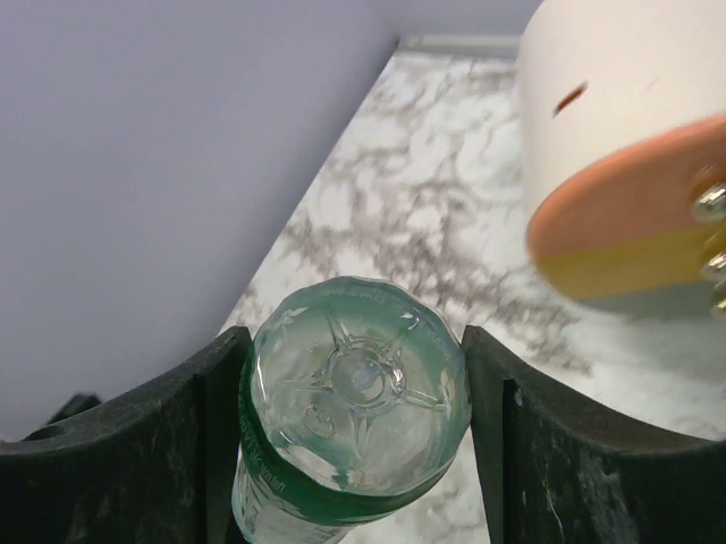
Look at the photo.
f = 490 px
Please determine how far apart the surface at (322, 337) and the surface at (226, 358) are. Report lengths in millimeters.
They're about 24 mm apart.
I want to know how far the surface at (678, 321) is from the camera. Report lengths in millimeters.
That's 419 mm.
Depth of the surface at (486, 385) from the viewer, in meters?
The depth is 0.114 m.
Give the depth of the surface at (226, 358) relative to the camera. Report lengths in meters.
Maybe 0.119 m.
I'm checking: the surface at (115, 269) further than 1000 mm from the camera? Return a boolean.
False
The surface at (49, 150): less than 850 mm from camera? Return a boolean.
True
